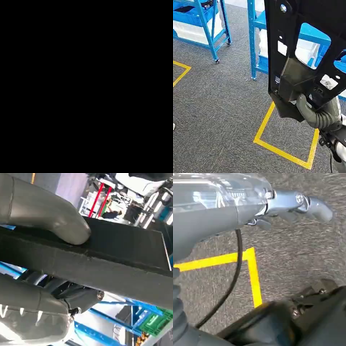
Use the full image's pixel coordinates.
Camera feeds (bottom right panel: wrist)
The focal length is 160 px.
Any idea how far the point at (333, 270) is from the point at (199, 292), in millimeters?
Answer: 439 mm
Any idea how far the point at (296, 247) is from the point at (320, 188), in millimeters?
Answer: 180 mm
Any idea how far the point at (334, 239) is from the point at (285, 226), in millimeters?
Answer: 148 mm
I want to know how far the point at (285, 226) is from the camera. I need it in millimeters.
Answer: 454 mm
